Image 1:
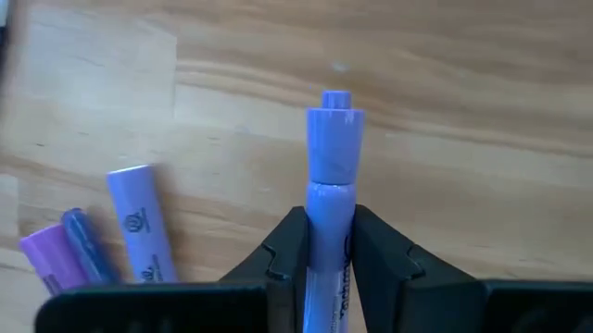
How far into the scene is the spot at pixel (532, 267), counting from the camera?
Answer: I'd say 13 cm.
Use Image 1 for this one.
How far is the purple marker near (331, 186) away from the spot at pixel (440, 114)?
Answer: Roughly 6 cm.
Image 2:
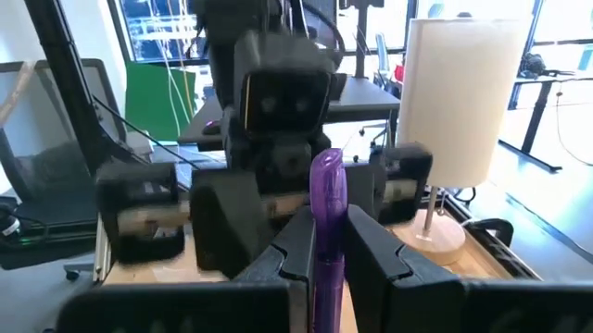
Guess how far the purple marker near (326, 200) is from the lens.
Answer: Depth: 9 cm.
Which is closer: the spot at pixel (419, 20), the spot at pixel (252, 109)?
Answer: The nearer one is the spot at pixel (252, 109).
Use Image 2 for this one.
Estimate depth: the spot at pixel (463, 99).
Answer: Close to 42 cm.
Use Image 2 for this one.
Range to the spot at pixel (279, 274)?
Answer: Close to 6 cm.
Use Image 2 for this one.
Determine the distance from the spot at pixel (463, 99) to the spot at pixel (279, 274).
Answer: Looks like 44 cm.
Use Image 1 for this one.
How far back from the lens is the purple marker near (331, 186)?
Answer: That's 9 cm.
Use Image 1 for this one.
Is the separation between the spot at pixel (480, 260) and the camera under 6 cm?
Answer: No
